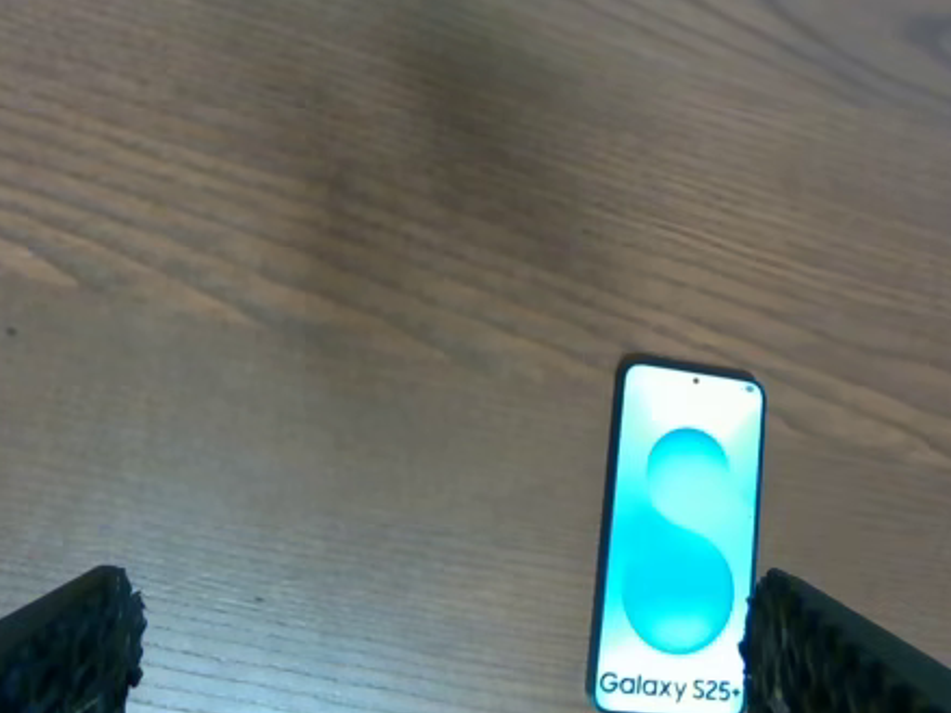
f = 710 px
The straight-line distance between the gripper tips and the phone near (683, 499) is 0.255 m.
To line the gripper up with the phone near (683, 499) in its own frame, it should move 0.108 m to the right and 0.128 m down.
